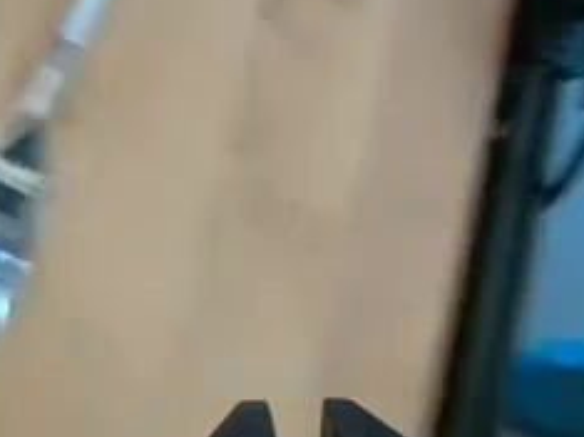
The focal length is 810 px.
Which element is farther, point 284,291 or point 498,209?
point 498,209

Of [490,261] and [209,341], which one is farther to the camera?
[490,261]

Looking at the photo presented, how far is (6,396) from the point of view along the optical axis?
21.2 centimetres

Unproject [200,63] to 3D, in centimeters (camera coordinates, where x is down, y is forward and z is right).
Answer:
(-4.8, 25.4, -2.9)

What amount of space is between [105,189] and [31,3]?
0.057 meters

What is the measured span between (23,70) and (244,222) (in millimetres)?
79

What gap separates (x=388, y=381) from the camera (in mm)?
269

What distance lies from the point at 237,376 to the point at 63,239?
6.7 cm

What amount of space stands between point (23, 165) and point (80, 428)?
3.01 inches

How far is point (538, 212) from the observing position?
305 mm

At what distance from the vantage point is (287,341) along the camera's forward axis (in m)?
0.254

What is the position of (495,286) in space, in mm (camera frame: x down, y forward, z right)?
(25, 291, 71)

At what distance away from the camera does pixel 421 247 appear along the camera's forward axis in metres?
0.283

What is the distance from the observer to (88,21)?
0.238 meters

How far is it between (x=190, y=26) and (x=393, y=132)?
0.079 m

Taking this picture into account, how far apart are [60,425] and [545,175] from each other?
19.5 cm

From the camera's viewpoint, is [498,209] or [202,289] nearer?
[202,289]

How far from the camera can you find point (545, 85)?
12.27 inches

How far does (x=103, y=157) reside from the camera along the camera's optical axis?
0.769 ft

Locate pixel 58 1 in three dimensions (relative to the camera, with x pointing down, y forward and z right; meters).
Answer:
(-0.063, 0.235, -0.068)

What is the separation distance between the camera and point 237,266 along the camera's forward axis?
250mm
